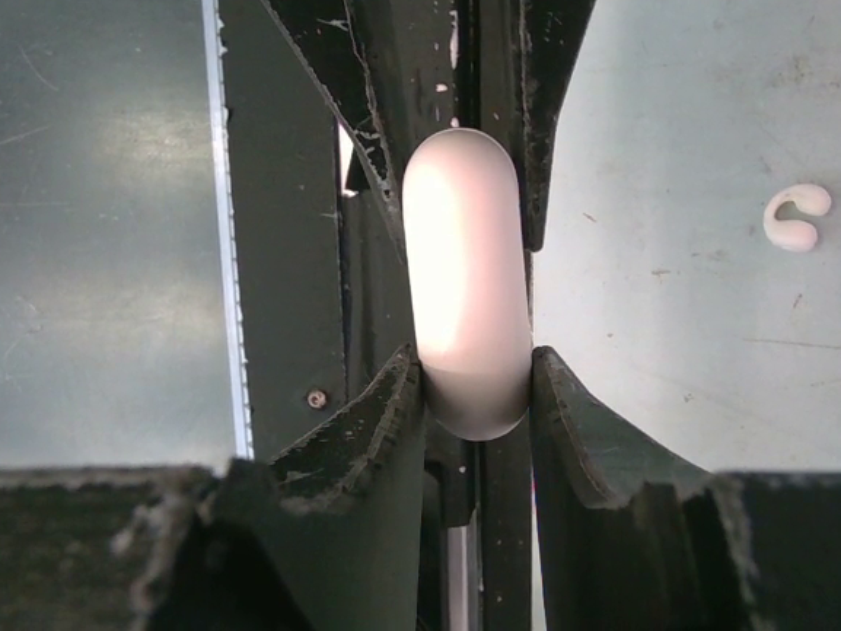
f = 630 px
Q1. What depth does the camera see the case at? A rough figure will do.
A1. 123 mm

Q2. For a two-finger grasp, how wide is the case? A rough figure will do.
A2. 23 mm

